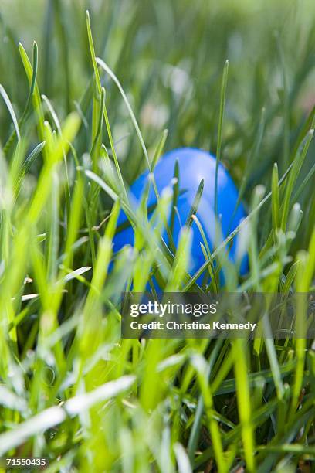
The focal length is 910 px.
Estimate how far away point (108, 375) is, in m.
0.236
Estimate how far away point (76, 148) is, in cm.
32.0
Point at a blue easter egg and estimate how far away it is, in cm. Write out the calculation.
Location: (187, 192)
Edges: (146, 171), (246, 257)
Size in pixels = √((246 - 146)² + (257 - 171)²) = 132 px
True size ≈ 4.3 cm
Distance = focal length · true size / size in pixels = 910 · 4.3 / 132 = 29.6 cm
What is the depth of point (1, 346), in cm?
22.7
